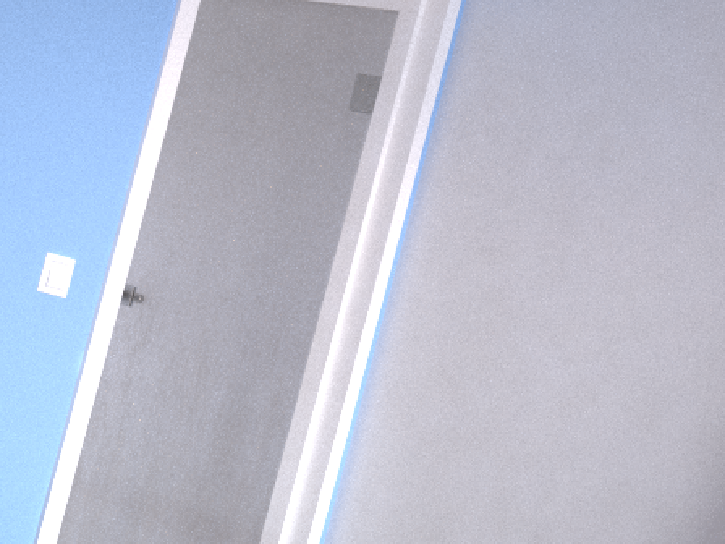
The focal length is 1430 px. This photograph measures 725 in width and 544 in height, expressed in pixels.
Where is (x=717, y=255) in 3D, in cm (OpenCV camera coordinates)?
(84, -4, 340)

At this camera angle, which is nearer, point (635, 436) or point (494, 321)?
point (635, 436)

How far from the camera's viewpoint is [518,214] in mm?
3713

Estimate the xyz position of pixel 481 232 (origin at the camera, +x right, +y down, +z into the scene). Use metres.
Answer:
(0.31, -0.10, 3.76)

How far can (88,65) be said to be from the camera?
112 inches

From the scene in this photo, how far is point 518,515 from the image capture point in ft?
11.6

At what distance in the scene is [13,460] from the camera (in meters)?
2.86

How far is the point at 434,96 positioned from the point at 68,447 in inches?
57.7

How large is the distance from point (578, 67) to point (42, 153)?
1.52 m

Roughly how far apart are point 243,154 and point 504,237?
82cm

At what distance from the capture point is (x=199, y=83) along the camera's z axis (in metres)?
4.18

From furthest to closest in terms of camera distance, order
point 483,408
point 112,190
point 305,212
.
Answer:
point 305,212
point 483,408
point 112,190

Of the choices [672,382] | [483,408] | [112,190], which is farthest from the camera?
[483,408]

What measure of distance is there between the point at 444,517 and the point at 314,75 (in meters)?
1.27

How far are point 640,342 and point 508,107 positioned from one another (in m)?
0.74

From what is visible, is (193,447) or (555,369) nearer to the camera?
(555,369)

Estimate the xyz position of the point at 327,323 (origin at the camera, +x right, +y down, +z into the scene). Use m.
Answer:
(-0.09, 0.14, 3.82)

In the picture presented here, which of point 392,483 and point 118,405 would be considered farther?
point 118,405

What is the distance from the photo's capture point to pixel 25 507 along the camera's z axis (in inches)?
115

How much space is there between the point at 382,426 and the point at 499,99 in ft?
3.02

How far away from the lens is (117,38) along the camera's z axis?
9.52 feet

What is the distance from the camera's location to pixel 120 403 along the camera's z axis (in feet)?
13.5

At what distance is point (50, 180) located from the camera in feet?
9.25
